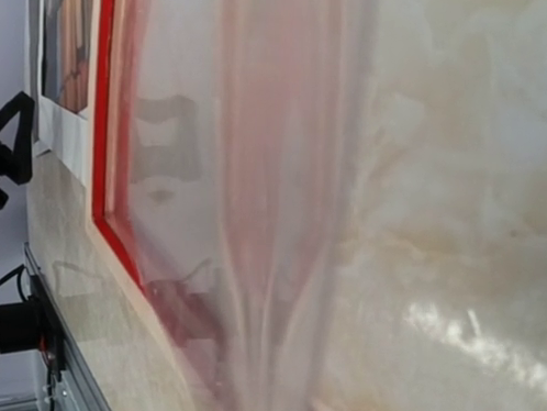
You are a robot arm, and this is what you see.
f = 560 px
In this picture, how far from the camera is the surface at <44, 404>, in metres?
Approximately 0.828 m.

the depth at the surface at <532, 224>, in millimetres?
110 mm or so.

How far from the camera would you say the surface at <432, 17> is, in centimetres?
It's about 13.0 cm away.

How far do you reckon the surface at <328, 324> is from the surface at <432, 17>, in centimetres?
Somewhere around 9.5 cm.

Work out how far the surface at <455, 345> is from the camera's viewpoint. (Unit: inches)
Estimated at 5.1 in.

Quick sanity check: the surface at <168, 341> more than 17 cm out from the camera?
Yes.

